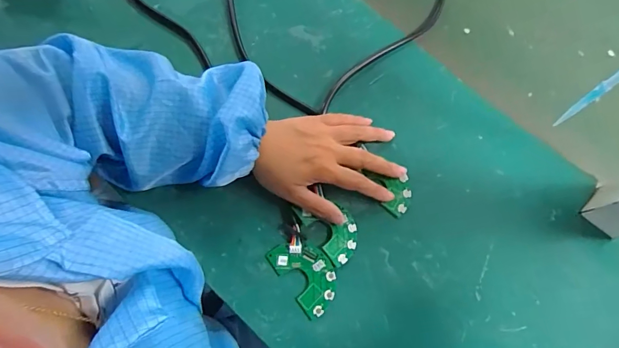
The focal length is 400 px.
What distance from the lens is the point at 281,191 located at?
371 millimetres

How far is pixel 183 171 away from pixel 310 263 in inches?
5.76

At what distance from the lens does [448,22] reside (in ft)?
1.604

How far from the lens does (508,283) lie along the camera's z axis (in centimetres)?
39.4

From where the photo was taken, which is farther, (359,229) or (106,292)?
(359,229)

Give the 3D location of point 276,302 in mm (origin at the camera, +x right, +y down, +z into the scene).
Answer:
(-29, 116, 361)

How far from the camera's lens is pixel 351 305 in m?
0.368

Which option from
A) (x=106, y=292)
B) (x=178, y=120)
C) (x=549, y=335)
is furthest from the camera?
(x=549, y=335)

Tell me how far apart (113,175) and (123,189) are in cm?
1.6

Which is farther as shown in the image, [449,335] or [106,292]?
[449,335]

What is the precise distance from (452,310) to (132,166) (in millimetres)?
319

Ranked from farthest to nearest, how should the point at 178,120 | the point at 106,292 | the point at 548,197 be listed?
the point at 548,197 > the point at 178,120 > the point at 106,292

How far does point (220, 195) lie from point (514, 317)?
1.004 ft

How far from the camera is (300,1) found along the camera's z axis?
46.7cm

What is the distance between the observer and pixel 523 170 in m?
0.425

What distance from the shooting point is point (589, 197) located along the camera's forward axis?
1.364 feet

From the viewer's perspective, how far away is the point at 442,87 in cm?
45.0

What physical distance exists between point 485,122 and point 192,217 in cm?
32.7

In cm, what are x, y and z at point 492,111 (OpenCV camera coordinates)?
(20.6, -7.0, 45.1)

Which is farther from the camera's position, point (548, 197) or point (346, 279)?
point (548, 197)

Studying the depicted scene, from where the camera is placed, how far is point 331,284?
0.368 metres

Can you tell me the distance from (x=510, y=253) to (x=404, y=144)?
152mm

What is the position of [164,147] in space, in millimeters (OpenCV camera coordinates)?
(-127, -23, 350)
